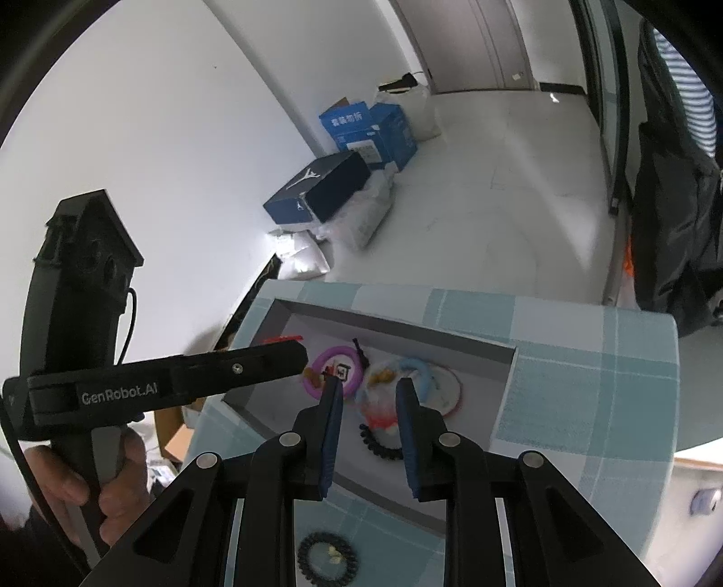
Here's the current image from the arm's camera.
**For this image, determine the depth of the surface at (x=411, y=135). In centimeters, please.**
Looks like 114.9 cm.

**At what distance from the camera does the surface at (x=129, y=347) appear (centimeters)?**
66.3 cm, roughly.

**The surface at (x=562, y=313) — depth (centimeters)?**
That's 17.1 cm.

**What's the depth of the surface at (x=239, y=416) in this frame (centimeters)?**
Roughly 17.5 cm from the viewpoint.

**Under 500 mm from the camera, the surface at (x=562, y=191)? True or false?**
False

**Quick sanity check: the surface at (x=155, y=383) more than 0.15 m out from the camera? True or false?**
False

